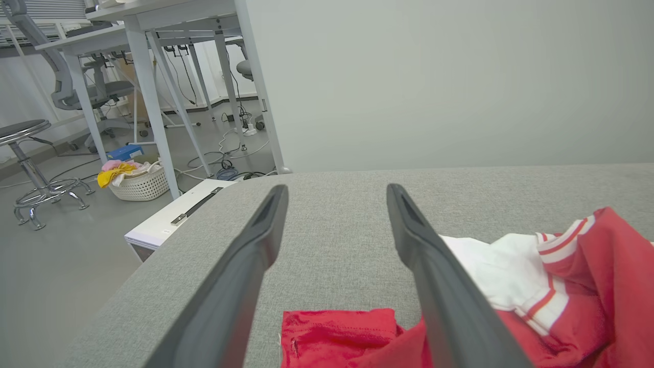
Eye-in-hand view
Depth comparison of the spot at pixel (x=245, y=93) and the white case at (x=173, y=214): the farther is the spot at pixel (x=245, y=93).
Depth comparison of the spot at pixel (x=264, y=71) and the spot at pixel (x=100, y=271): the farther is the spot at pixel (x=100, y=271).
Depth comparison of the spot at pixel (x=55, y=167) and the spot at pixel (x=570, y=145): the farther is the spot at pixel (x=55, y=167).
Depth comparison of the spot at pixel (x=439, y=152) and the spot at pixel (x=51, y=150): the farther is the spot at pixel (x=51, y=150).
The spot at pixel (x=100, y=271) and the spot at pixel (x=439, y=152) sit about 1175 millimeters from each other.
